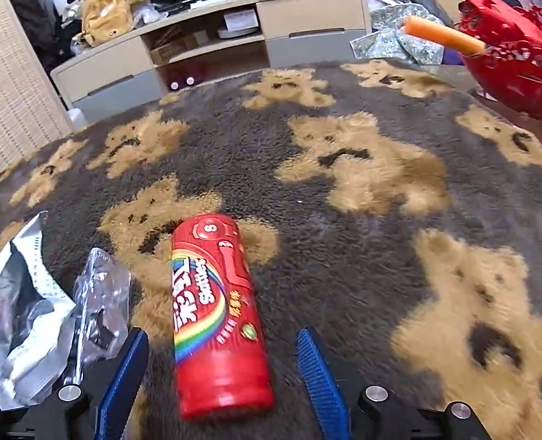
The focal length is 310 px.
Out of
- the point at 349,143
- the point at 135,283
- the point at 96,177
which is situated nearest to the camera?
the point at 135,283

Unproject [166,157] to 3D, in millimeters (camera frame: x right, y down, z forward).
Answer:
(-86, -54, 246)

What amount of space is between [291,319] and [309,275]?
2.4cm

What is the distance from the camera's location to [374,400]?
66mm

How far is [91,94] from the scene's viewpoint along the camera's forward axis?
121.2 centimetres

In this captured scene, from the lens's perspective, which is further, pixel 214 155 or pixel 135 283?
pixel 214 155

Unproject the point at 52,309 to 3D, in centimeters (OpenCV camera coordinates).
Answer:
(-9.4, 3.7, 10.5)

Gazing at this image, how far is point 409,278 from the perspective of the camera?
0.430 feet

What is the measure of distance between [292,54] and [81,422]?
1.427 m

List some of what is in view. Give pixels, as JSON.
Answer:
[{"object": "clear bag", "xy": [102, 309]}, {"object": "torn silver wrapper", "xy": [21, 309]}, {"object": "orange stick", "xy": [440, 37]}, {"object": "red openwork bowl", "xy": [531, 59]}]

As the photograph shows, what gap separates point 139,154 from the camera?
26.4 centimetres

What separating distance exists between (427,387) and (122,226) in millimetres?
199

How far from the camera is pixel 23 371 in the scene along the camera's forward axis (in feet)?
0.242

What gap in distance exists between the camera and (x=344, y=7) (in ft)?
3.569

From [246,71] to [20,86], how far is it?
3.260 ft

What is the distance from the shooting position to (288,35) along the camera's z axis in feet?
3.851

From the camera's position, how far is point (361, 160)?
20.0 cm

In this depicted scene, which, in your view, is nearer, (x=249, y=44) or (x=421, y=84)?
(x=421, y=84)
